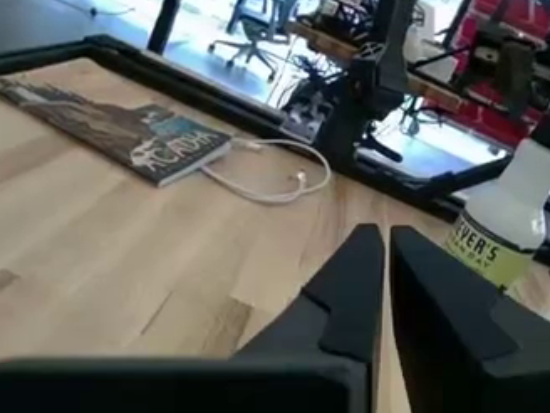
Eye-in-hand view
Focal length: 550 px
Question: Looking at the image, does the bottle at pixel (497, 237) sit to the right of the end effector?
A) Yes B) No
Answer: A) Yes

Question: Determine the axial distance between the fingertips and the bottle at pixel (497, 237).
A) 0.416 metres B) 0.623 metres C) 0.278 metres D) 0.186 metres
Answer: C) 0.278 metres

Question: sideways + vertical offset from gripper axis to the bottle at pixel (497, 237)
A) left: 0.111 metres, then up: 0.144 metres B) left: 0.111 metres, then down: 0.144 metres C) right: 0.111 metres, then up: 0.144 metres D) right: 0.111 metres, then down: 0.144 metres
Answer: D) right: 0.111 metres, then down: 0.144 metres

